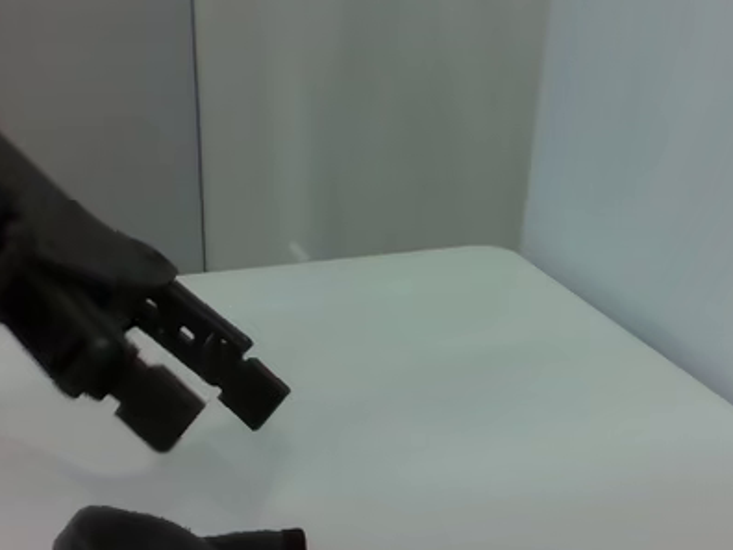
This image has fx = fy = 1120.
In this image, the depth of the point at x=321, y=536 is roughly 0.5 m.
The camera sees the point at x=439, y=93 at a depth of 1.2 m.
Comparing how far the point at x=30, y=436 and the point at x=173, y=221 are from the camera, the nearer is the point at x=30, y=436.
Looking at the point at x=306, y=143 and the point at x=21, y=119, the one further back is the point at x=21, y=119.
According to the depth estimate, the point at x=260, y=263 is 1.8 m from the camera.
